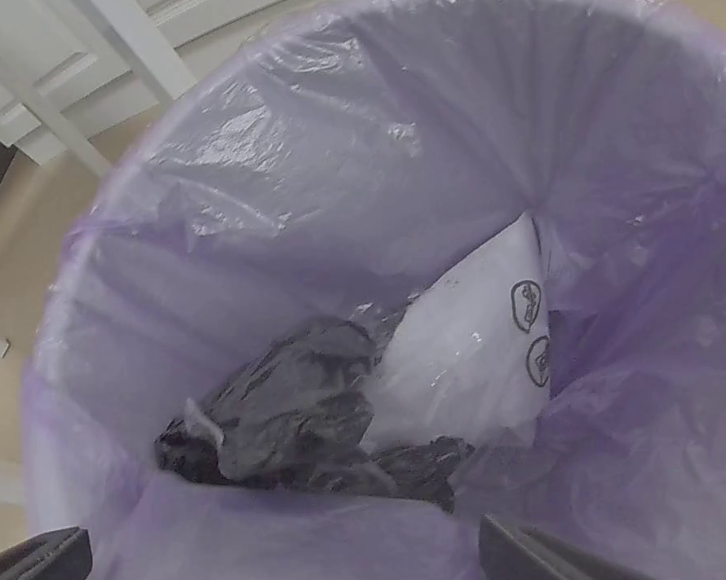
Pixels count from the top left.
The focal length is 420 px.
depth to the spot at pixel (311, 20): 14.4 centimetres
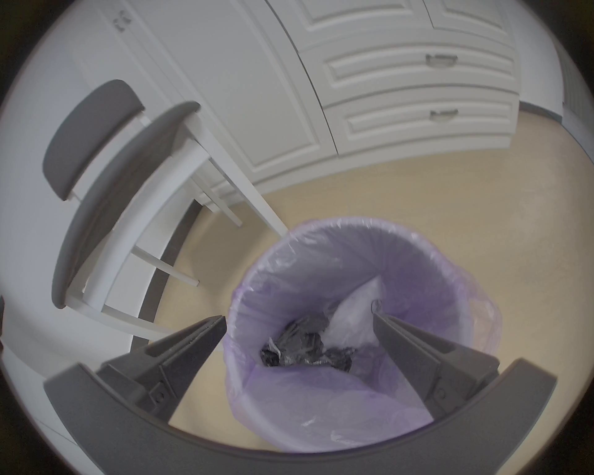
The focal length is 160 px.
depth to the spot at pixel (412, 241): 12.9 centimetres
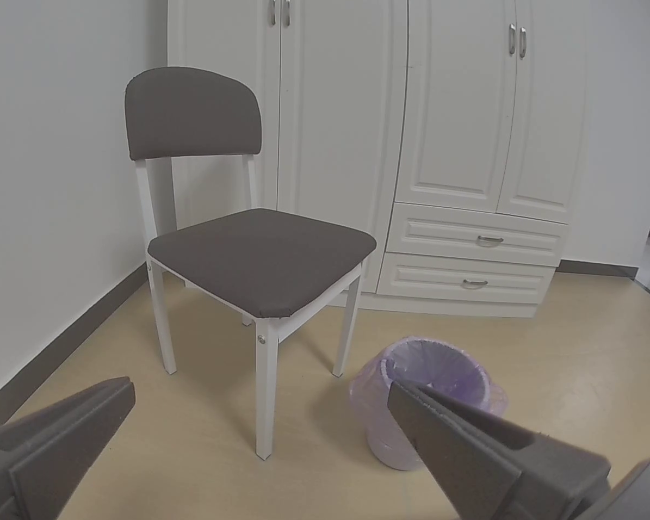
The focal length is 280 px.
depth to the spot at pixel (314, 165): 90.9 centimetres
